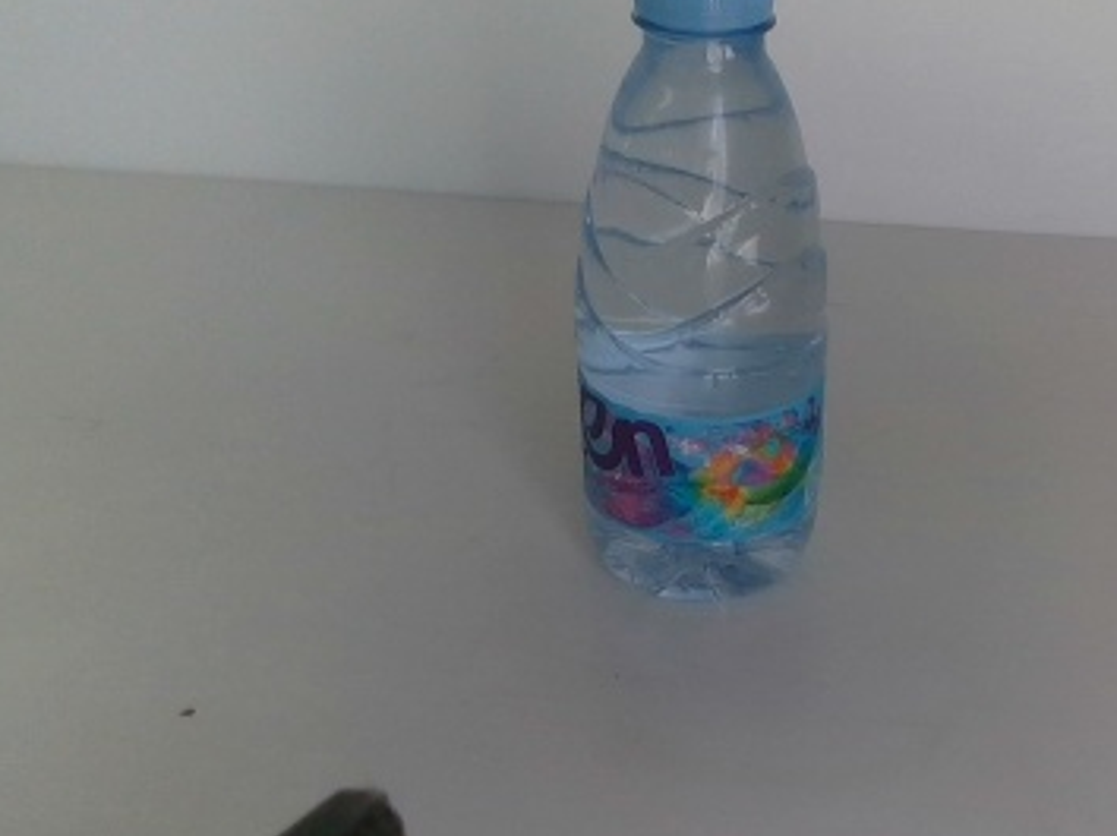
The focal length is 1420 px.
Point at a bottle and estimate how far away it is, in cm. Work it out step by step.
Pixel: (702, 257)
Endpoints: (579, 268), (825, 268)
Size in pixels = 825 - 579 = 246 px
Actual size ≈ 6.2 cm
Depth = focal length · actual size / size in pixels = 1420 · 6.2 / 246 = 35.8 cm
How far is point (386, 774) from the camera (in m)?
0.328
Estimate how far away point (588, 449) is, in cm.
37.9
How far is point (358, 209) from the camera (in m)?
0.637
